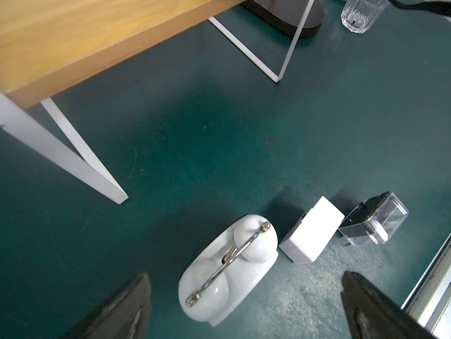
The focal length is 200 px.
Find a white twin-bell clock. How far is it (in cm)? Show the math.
Location: (229, 269)
Edge pixels: (206, 247), (251, 290)
Size in pixels = sqrt((251 - 206)**2 + (290 - 247)**2) = 62 px
Real size ~ 4.5 cm
Depth = focal length * real size / size in pixels = 200 * 4.5 / 62 = 14.5 cm
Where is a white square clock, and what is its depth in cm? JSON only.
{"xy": [312, 235], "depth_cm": 19.5}
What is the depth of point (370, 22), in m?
0.40
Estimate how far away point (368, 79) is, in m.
0.37
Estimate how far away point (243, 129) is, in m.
0.29
